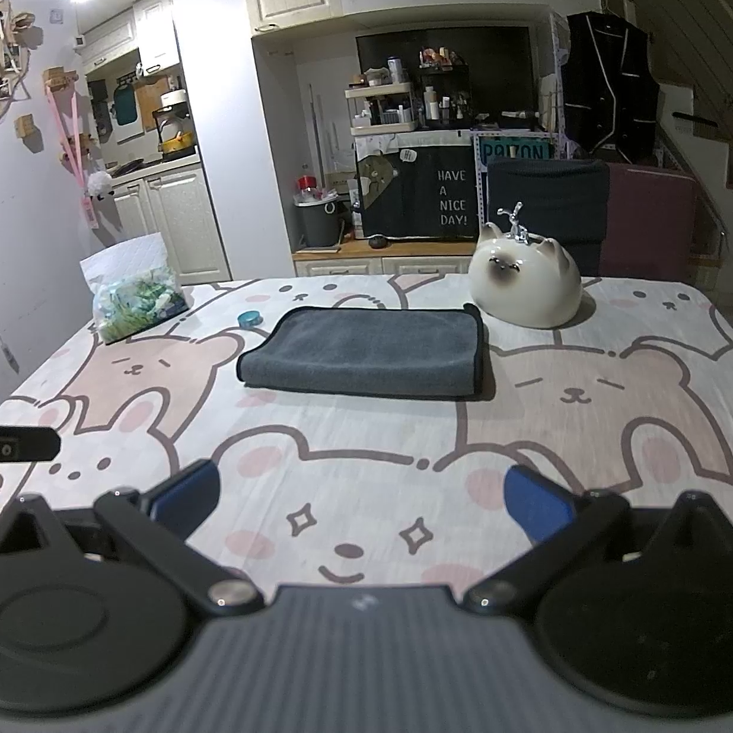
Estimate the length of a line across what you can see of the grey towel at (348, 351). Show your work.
Actual size ≈ 29.9 cm
Edge pixels: (249, 351), (483, 351)
Size in pixels = 483 − 249 = 234 px
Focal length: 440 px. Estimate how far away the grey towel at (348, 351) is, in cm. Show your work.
Distance = focal length × actual size ÷ size in pixels = 440 × 29.9 ÷ 234 = 56.2 cm
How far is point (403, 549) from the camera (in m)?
0.34
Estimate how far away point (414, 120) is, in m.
1.98
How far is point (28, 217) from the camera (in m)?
0.88
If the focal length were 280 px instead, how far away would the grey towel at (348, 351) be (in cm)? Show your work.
Distance = focal length × actual size ÷ size in pixels = 280 × 29.9 ÷ 234 = 35.8 cm
